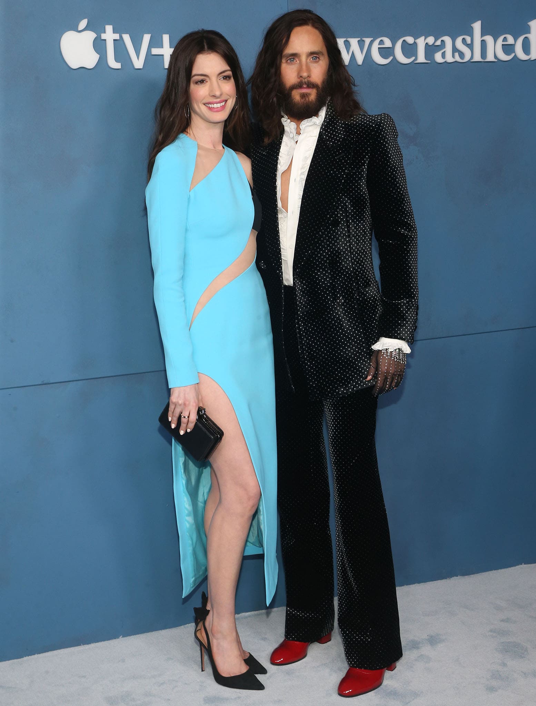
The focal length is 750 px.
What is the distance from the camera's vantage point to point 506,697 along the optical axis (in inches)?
89.7

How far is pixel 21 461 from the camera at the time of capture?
2518mm

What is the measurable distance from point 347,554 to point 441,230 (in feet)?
4.05

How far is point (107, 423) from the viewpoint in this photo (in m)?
2.60

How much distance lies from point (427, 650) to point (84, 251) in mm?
1768

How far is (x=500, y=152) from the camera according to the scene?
2814 mm

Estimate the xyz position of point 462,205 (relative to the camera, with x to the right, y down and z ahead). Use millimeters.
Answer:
(727, -553, 2814)

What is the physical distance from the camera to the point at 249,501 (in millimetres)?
2369

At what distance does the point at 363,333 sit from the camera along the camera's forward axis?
2301 millimetres

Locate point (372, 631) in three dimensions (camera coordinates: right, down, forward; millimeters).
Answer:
(335, 892, 2406)

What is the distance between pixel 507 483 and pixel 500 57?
1.65m

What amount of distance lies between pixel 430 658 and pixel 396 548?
20.9 inches

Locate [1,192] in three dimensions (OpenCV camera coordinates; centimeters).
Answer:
(-84, -50, 236)

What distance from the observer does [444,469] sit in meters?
2.98

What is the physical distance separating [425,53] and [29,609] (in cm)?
240

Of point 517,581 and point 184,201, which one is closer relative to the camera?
point 184,201

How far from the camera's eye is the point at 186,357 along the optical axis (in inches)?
86.7

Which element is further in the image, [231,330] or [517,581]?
[517,581]

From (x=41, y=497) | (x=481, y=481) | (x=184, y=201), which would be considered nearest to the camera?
(x=184, y=201)

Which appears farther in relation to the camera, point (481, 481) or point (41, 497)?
point (481, 481)

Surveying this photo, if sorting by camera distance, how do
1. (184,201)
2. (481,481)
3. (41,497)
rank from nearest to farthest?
(184,201) < (41,497) < (481,481)

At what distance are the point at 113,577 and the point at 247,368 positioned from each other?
97 cm

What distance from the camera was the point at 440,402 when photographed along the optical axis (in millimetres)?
2930
